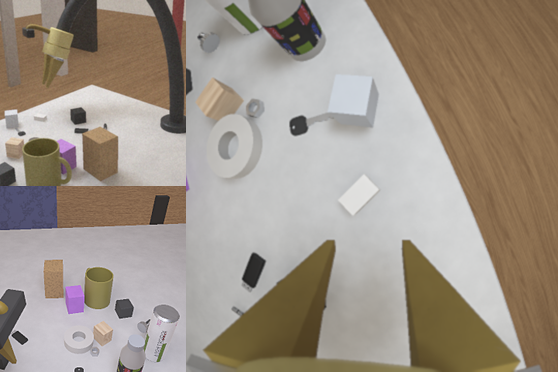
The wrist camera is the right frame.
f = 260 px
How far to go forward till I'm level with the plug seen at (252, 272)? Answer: 7.2 cm
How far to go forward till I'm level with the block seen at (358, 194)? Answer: 9.0 cm
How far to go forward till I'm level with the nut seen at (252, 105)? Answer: 15.1 cm
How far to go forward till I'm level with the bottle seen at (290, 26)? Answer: 11.0 cm
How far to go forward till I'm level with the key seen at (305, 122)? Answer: 13.5 cm
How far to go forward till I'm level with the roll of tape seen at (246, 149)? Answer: 11.6 cm
